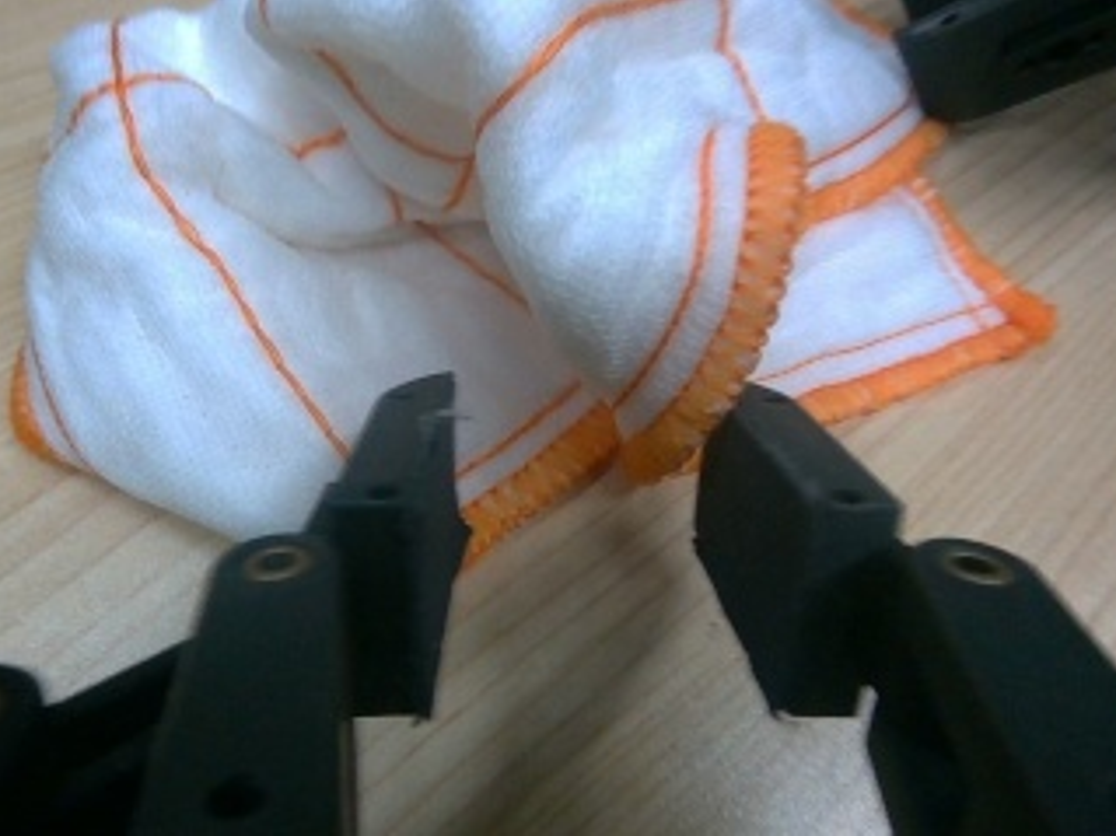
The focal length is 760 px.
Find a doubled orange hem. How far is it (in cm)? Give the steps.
Pixel: (662, 445)
Endpoints: (660, 478), (798, 138)
Span in the image = √((798 - 660)² + (478 - 138)²) = 367 px
True span ≈ 4.6 cm
Depth = focal length × true span / span in the image = 760 × 4.6 / 367 = 9.5 cm
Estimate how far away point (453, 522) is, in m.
0.092
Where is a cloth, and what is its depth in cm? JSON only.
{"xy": [575, 197], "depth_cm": 9.1}
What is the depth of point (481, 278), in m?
0.140
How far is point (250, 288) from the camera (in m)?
0.114
